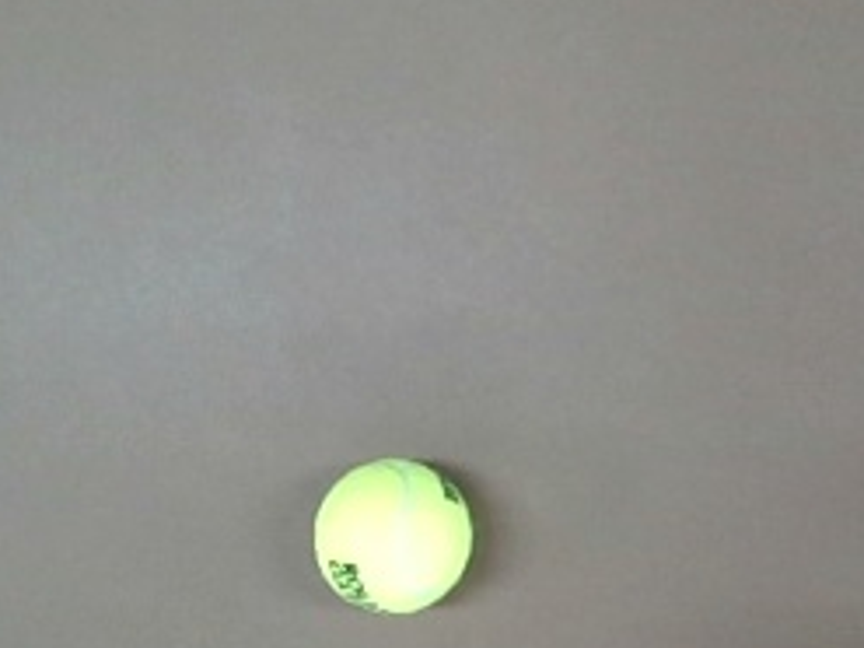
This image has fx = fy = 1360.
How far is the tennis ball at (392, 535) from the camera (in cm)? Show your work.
Physical size ~ 6.6 cm
Opposite edges: (316, 535), (470, 535)
Size in the image = 470 - 316 = 154 px
Depth = focal length * physical size / size in the image = 1360 * 6.6 / 154 = 58.3 cm
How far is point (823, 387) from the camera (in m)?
0.623
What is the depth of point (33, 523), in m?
0.646
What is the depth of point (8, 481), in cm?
64.5
